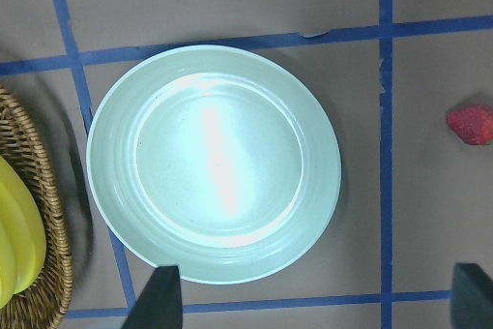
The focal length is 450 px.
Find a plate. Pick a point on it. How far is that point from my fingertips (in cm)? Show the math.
Where the fingertips would meet: pixel (315, 275), depth ≈ 15.9 cm
Plate: pixel (214, 154), depth ≈ 36.3 cm
Forward = object depth - fingertip depth = 36.3 - 15.9 = 20.4 cm
Right of the fingertips ≈ -6.7 cm
Down from the fingertips ≈ -4.7 cm
Distance = √(forward² + right² + down²) = √(20.4² + (-6.7)² + (-4.7)²) = 22.0 cm
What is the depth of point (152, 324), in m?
0.112
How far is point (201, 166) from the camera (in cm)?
36.7
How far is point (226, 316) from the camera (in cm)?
42.8
